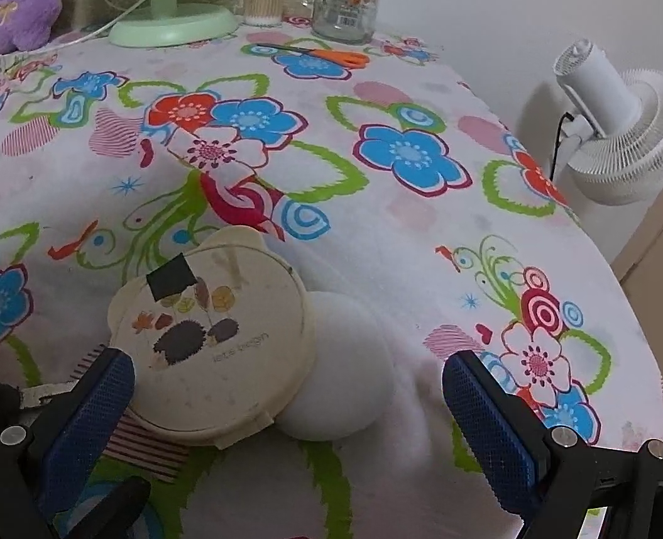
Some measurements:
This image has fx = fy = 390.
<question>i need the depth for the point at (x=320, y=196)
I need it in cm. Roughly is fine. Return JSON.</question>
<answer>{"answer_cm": 20}</answer>
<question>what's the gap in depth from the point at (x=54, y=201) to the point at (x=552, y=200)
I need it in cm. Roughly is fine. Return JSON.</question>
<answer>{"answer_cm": 8}</answer>
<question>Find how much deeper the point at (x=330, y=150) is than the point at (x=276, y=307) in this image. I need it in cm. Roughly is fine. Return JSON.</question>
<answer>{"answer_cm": 12}</answer>
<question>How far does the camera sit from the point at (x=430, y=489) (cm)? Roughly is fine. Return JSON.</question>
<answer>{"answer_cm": 11}</answer>
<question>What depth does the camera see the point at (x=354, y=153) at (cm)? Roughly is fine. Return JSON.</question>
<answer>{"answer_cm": 24}</answer>
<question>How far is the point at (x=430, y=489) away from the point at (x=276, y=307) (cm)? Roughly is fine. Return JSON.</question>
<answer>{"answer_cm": 8}</answer>
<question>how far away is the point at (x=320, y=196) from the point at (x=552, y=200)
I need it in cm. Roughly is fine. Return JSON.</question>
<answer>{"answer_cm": 17}</answer>
